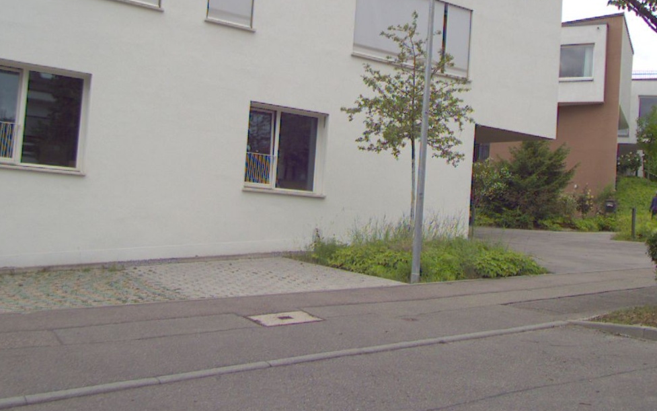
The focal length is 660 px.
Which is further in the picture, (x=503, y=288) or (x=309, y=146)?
(x=309, y=146)

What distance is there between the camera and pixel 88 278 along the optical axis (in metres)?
10.0

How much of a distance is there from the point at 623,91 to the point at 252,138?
2500 cm

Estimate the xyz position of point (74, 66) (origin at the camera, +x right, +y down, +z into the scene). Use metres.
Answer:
(-4.86, -2.55, 12.31)

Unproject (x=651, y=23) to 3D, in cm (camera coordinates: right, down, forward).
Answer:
(382, -207, 795)

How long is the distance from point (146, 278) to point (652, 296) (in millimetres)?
7298

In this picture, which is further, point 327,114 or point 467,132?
point 467,132

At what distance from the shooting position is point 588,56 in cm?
3128

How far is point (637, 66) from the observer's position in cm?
4385

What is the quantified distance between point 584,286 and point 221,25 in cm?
865

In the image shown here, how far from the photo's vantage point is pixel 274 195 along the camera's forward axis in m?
14.9

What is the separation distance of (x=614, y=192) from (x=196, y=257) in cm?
2761

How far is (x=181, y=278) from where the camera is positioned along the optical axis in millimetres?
10079

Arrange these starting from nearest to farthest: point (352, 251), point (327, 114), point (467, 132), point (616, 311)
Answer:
point (616, 311), point (352, 251), point (327, 114), point (467, 132)

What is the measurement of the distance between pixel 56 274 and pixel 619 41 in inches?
1164

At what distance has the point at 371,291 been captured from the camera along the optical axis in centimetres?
935

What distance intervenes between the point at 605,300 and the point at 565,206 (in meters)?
19.0

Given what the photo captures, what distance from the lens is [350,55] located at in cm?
1586

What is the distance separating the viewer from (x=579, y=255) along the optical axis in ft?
48.4

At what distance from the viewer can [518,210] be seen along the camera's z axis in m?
26.9

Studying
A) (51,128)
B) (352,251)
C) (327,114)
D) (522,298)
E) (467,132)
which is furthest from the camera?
(51,128)

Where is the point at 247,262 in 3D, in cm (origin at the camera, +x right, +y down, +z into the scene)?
(-152, 101, 1222)

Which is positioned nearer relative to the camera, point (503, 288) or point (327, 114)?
point (503, 288)
